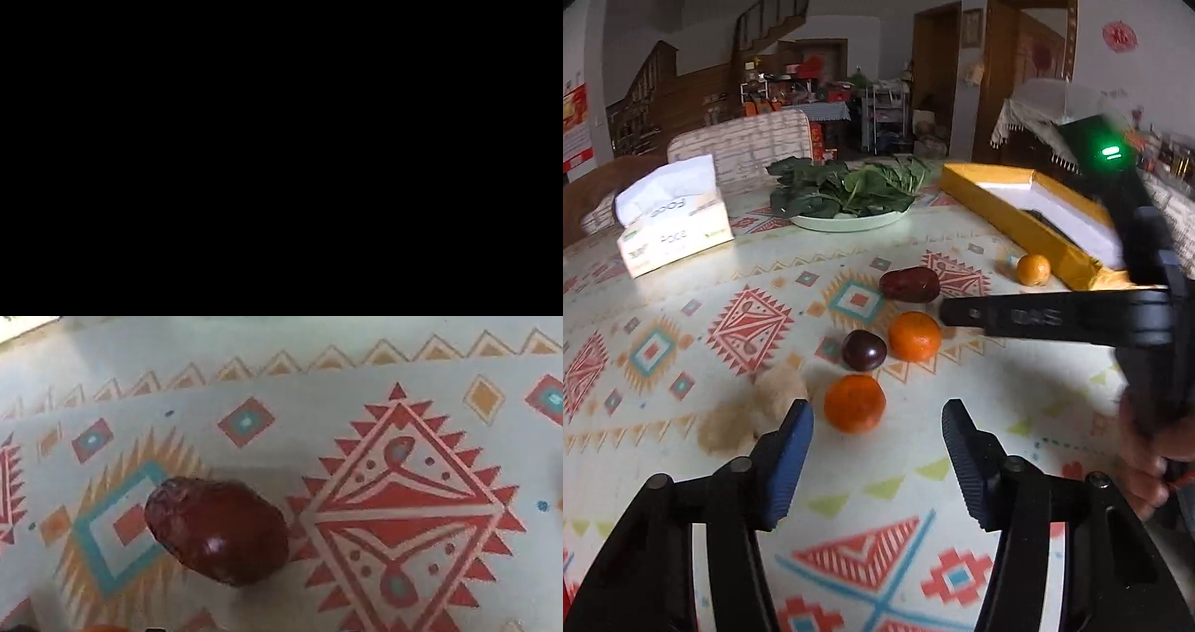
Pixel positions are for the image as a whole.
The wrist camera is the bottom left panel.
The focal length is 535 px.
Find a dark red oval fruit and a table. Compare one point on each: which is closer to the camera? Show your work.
Dark red oval fruit: at (217, 532), depth ≈ 13.9 cm
Table: at (430, 360), depth ≈ 18.9 cm
Compare the depths: 13.9 < 18.9
Closer to the camera: dark red oval fruit
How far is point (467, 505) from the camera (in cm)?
14.9
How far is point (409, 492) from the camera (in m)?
0.159
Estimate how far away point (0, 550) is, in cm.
20.3
